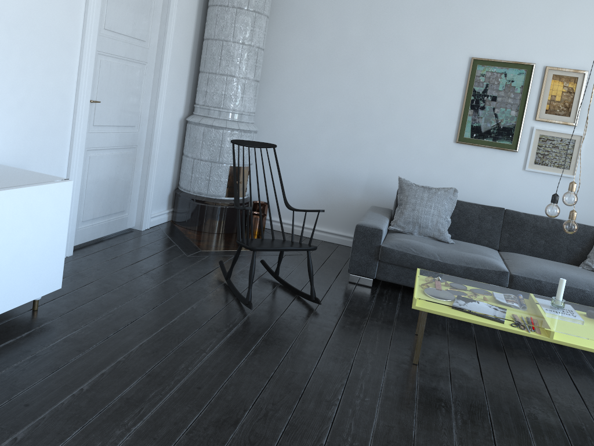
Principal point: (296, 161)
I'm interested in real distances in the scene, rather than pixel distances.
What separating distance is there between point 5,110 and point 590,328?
35.7 ft

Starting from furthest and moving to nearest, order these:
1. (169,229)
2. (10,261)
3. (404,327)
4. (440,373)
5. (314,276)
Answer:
(169,229)
(314,276)
(404,327)
(440,373)
(10,261)

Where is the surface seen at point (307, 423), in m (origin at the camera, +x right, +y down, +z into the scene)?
(0.04, 1.11, 2.17)

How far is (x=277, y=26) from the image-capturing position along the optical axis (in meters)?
5.29

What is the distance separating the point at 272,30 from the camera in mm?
5299

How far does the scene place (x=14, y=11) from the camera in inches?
114

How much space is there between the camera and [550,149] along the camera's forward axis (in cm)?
469

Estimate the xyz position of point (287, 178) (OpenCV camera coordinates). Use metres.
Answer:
(-0.10, 0.17, 5.36)

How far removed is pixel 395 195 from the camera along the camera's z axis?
5079mm

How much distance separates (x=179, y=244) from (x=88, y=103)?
145cm

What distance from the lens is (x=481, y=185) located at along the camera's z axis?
486cm

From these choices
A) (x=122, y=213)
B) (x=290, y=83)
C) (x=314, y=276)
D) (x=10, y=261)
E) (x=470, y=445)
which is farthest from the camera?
(x=290, y=83)

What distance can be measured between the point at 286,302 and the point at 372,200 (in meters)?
1.96

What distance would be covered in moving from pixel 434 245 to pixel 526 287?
2.42 ft

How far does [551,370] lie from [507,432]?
911 millimetres

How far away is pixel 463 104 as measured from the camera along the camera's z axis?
190 inches

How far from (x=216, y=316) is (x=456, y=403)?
1409 mm

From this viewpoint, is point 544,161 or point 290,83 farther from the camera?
point 290,83

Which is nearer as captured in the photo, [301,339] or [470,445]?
[470,445]

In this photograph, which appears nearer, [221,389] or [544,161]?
[221,389]

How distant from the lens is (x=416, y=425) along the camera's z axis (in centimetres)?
227

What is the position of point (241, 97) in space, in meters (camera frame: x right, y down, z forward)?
(-0.53, -0.61, 4.88)

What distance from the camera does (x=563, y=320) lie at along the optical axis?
10307 mm
